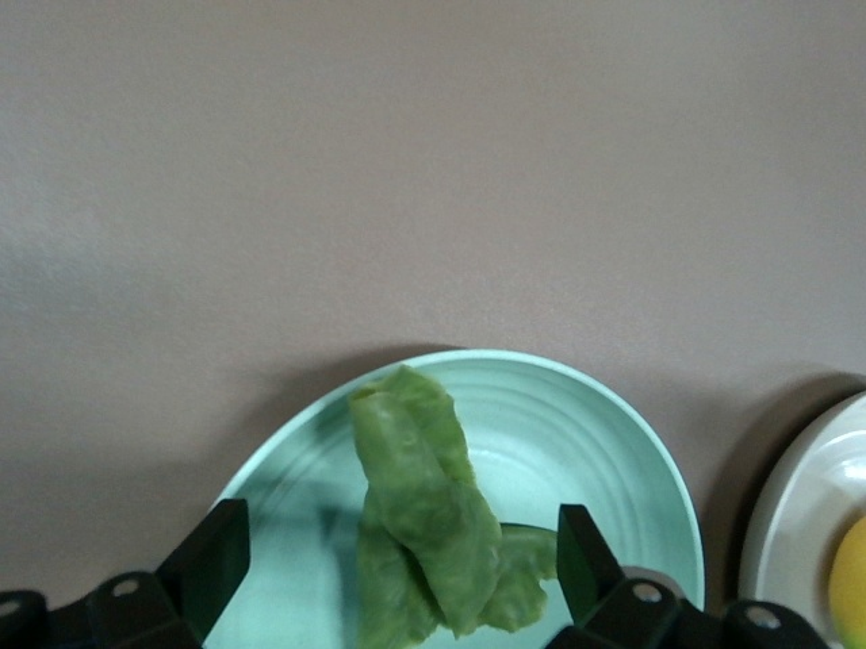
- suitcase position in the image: no suitcase visible
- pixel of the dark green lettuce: <421, 514>
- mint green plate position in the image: <583, 433>
